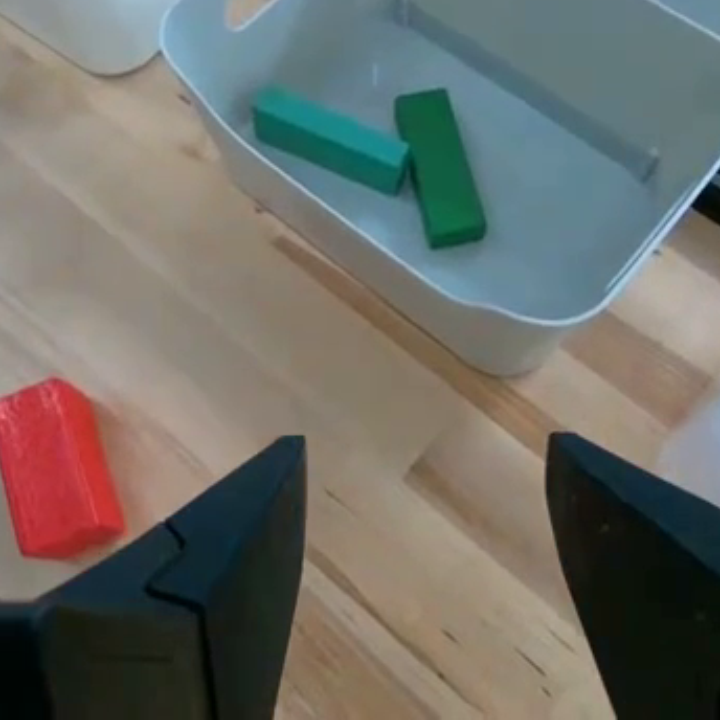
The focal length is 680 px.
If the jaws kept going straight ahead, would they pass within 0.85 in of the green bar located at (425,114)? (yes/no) no
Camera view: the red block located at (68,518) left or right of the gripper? For alignment with the red block located at (68,518), the direction of travel is left.
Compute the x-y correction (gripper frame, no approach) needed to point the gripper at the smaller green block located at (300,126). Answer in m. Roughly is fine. The alignment correction needed for the smaller green block located at (300,126) in the gripper's frame is 0.04 m left and 0.04 m up.
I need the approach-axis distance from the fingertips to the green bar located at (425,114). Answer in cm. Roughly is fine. Only counting the approach direction, the green bar located at (425,114) is forward of the fingertip plane by 24 cm.
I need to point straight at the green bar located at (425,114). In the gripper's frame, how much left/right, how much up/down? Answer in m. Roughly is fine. The alignment correction needed for the green bar located at (425,114) in the end effector's frame is 0.01 m right and 0.05 m up.
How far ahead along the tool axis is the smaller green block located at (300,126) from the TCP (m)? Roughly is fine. Counting only the direction the gripper points, the smaller green block located at (300,126) is ahead of the jaw tips by 0.22 m.
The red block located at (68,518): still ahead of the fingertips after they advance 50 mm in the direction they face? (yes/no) yes
